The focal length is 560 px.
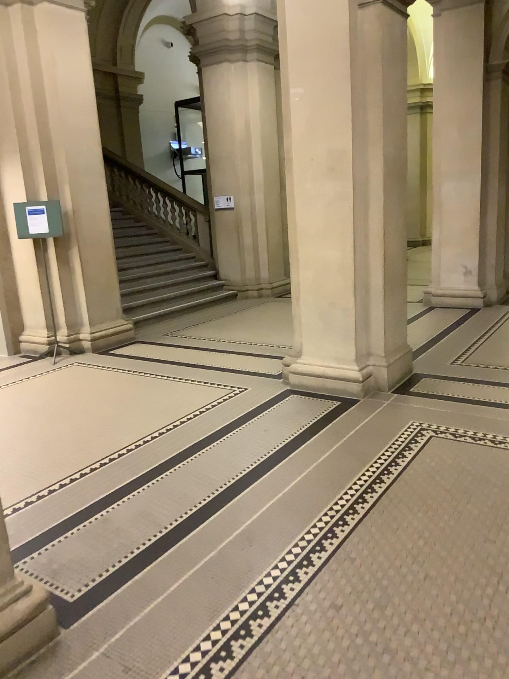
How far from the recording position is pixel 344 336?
15.6 feet

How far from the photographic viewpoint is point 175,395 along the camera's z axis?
4.97m

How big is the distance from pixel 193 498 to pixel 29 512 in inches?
35.9

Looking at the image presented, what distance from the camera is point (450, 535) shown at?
8.88ft

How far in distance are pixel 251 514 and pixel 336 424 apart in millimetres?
1318

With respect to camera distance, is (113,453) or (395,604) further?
(113,453)

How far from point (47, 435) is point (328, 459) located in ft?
7.06

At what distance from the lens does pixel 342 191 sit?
4.45 m

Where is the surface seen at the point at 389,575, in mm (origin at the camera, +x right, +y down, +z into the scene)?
(595, 1062, 2453)

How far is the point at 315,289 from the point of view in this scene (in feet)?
15.6

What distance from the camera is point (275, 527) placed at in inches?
113

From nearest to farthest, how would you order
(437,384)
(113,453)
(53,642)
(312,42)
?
(53,642)
(113,453)
(312,42)
(437,384)

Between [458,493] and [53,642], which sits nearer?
[53,642]

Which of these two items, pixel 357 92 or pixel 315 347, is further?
pixel 315 347

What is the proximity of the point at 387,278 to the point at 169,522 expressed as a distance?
2.74 metres

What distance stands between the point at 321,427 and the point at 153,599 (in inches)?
78.3

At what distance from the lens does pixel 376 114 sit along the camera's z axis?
4508mm

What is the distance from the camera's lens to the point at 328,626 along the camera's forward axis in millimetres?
2184

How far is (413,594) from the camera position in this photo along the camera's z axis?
2332mm

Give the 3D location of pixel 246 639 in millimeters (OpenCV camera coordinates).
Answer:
(-26, 1167, 2137)

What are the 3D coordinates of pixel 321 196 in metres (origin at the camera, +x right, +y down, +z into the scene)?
(0.54, -1.10, 4.54)

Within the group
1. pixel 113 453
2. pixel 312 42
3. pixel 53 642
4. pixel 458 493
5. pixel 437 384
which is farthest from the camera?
pixel 437 384

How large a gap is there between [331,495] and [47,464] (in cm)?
192
